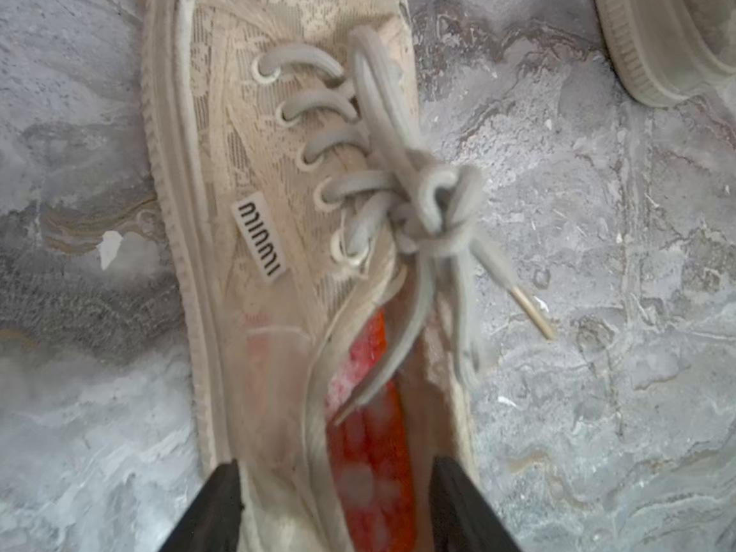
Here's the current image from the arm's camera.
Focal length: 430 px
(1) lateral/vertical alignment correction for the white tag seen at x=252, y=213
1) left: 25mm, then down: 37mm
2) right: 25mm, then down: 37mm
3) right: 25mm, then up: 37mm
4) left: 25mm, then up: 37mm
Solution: 4
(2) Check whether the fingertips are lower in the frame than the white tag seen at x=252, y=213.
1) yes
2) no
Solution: 1
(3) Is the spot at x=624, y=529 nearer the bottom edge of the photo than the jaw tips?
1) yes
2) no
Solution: 1
